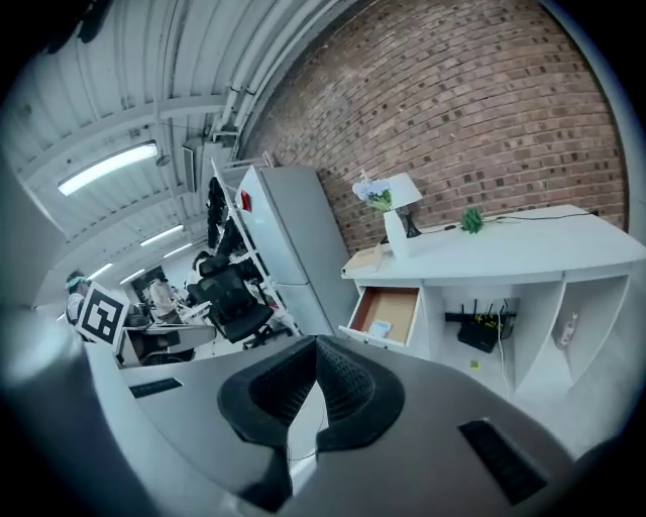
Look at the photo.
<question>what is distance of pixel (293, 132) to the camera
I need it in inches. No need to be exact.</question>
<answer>Depth: 47 in.</answer>
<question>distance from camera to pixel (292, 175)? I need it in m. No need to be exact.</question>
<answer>I'd estimate 1.02 m.</answer>
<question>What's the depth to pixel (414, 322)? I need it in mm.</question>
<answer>Its depth is about 491 mm.</answer>
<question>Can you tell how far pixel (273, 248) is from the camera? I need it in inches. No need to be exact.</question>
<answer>Around 43 in.</answer>
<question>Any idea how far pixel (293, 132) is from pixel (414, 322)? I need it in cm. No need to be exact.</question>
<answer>I get 171 cm.</answer>
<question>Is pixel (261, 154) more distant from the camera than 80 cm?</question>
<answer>Yes.</answer>
